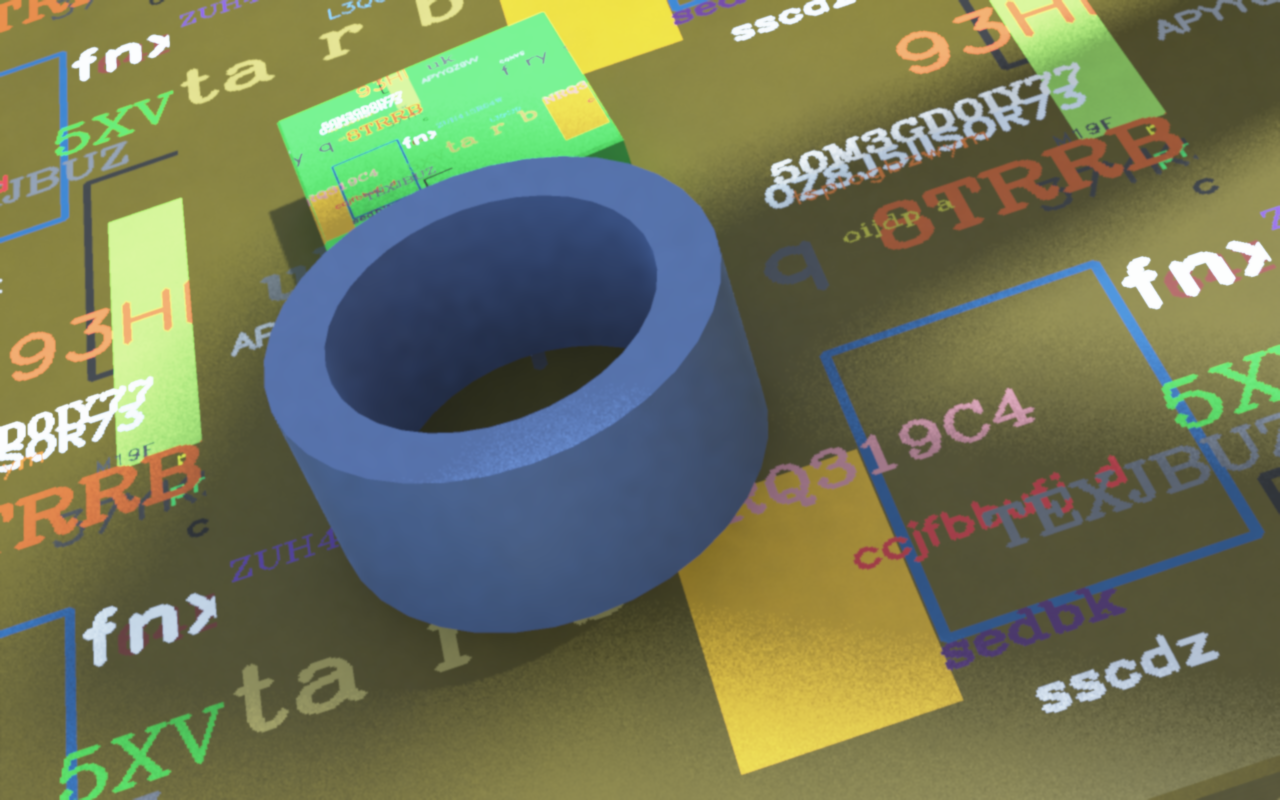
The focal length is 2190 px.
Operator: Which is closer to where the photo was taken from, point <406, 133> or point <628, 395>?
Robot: point <628, 395>
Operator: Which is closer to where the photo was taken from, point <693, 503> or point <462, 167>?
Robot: point <693, 503>
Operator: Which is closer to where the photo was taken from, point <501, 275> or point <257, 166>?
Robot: point <501, 275>
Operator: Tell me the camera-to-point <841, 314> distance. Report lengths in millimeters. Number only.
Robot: 520
